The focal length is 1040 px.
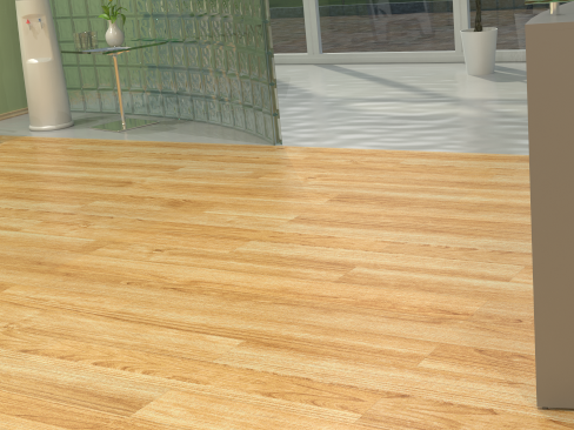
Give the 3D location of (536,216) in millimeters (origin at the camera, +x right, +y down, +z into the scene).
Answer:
(666, 5, 2761)

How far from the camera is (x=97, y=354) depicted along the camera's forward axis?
3.64 meters

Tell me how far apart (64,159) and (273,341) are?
3.84 m

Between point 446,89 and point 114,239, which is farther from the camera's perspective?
point 446,89

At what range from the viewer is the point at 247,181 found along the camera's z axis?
593 centimetres

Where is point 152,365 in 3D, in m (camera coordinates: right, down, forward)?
(-0.45, 0.50, 3.49)

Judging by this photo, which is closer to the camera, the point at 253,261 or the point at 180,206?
the point at 253,261

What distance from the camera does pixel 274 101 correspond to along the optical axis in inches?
268

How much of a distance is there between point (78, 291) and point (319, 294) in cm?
103

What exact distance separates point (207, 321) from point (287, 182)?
208 cm

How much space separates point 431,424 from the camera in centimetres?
289

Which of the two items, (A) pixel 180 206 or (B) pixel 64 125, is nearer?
(A) pixel 180 206

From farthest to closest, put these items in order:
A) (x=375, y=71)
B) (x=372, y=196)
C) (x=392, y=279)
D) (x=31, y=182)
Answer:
(x=375, y=71) > (x=31, y=182) > (x=372, y=196) > (x=392, y=279)

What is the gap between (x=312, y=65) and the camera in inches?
418

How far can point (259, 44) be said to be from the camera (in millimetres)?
6786

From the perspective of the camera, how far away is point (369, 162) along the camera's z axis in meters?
6.11

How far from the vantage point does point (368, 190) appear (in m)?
5.47

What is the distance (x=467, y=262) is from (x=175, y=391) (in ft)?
4.82

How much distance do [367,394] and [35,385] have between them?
110 centimetres

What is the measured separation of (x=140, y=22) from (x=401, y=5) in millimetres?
2944

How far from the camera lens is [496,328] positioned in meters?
3.51

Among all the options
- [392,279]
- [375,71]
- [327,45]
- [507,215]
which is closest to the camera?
[392,279]

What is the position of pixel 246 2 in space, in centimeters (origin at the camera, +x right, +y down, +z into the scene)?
(-27, -140, 691)
